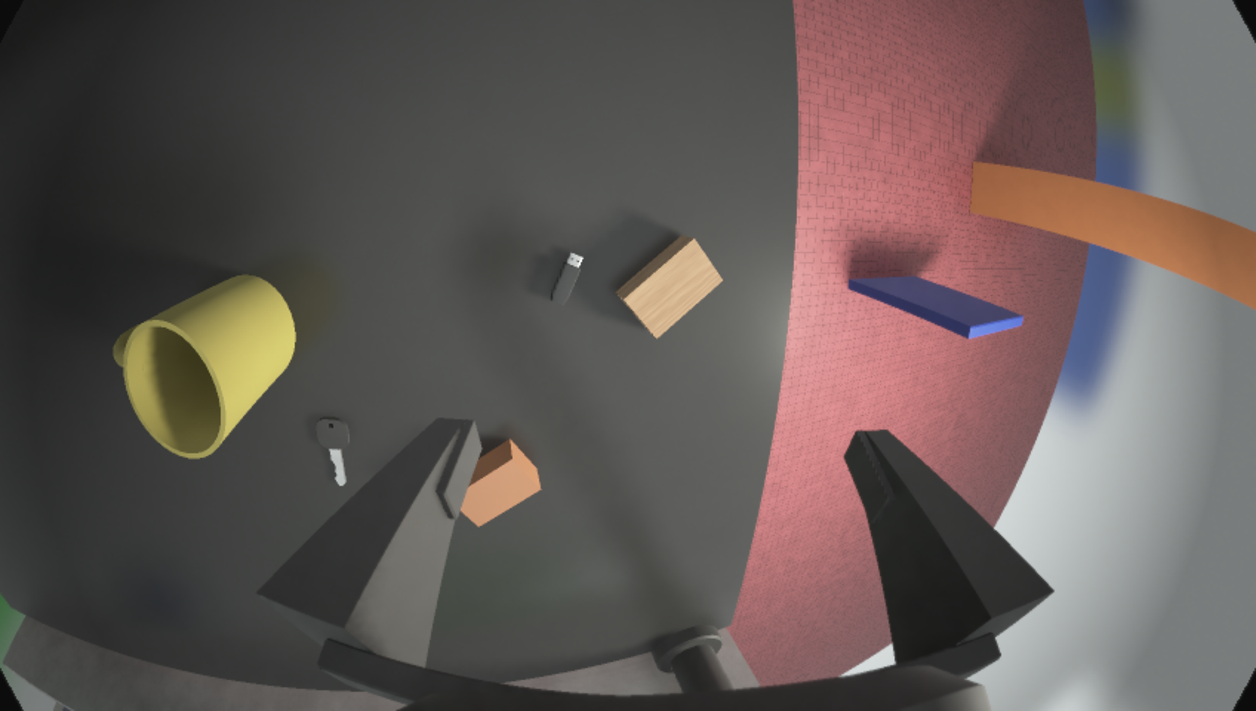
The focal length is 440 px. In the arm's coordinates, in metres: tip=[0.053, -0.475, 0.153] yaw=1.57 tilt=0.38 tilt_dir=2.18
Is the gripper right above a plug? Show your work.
Plug: at (566, 279)
Spot straight below the gripper: (557, 282)
Gap right in the picture ~ 0.005 m
Gap up in the picture ~ 0.001 m
Picture right, in the arm's axes = (cos(yaw), sin(yaw)) = (cos(1.57), sin(1.57)) = (0.001, 1.000)
Picture up, in the arm's axes = (-sin(yaw), cos(yaw)) = (-1.000, 0.001)
Move = gap right * picture right + gap up * picture up = 0.005 * (0.001, 1.000) + 0.001 * (-1.000, 0.001) = (-0.001, 0.005) m
New position = tip + move = (0.053, -0.475) + (-0.001, 0.005) = (0.052, -0.470) m
Length of the move = sqrt((-0.001)**2 + 0.005**2) = 0.005 m
Lined up (within 0.02 m)? 0.005 < 0.02, so yes
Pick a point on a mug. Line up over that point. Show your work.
Mug: at (230, 345)
Spot straight below the gripper: (557, 282)
Gap right in the picture ~ -0.174 m
Gap up in the picture ~ -0.001 m
Picture right, in the arm's axes = (cos(yaw), sin(yaw)) = (cos(1.57), sin(1.57)) = (0.001, 1.000)
Picture up, in the arm's axes = (-sin(yaw), cos(yaw)) = (-1.000, 0.001)
Move = gap right * picture right + gap up * picture up = -0.174 * (0.001, 1.000) + (-0.001) * (-1.000, 0.001) = (0.001, -0.174) m
New position = tip + move = (0.053, -0.475) + (0.001, -0.174) = (0.054, -0.649) m
Length of the move = sqrt(0.001**2 + (-0.174)**2) = 0.174 m
Lined up already (within 0.02 m)? 0.174 >= 0.02, so no
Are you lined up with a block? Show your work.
Block: at (670, 285)
Spot straight below the gripper: (557, 282)
Gap right in the picture ~ 0.067 m
Gap up in the picture ~ -0.002 m
Picture right, in the arm's axes = (cos(yaw), sin(yaw)) = (cos(1.57), sin(1.57)) = (0.001, 1.000)
Picture up, in the arm's axes = (-sin(yaw), cos(yaw)) = (-1.000, 0.001)
Move = gap right * picture right + gap up * picture up = 0.067 * (0.001, 1.000) + (-0.002) * (-1.000, 0.001) = (0.002, 0.067) m
New position = tip + move = (0.053, -0.475) + (0.002, 0.067) = (0.055, -0.408) m
Length of the move = sqrt(0.002**2 + 0.067**2) = 0.067 m
Lined up (within 0.02 m)? 0.067 >= 0.02, so no
